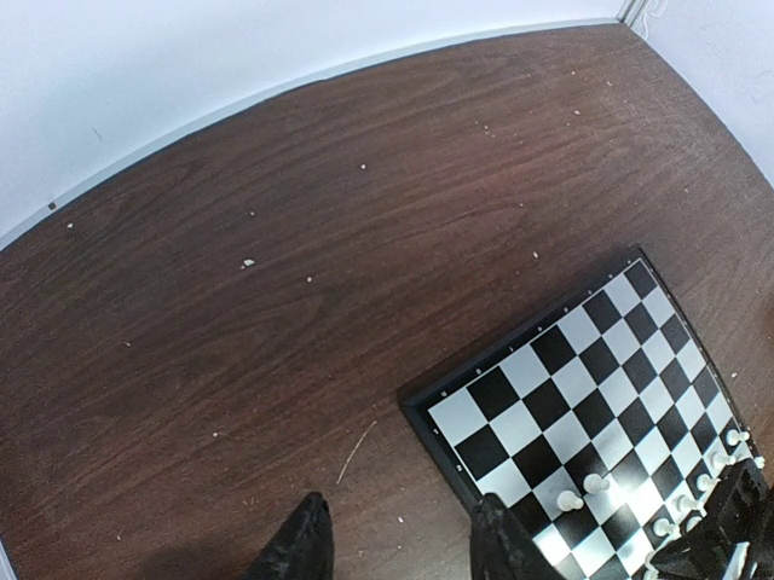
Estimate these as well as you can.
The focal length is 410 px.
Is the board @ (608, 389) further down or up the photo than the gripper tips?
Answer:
Up.
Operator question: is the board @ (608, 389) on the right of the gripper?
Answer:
Yep.
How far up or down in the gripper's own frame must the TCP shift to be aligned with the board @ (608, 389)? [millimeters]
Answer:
104 down
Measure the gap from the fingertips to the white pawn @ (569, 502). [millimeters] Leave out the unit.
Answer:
238
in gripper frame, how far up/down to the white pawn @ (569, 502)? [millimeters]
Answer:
162 down
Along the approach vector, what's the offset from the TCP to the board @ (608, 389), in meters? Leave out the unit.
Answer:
0.184
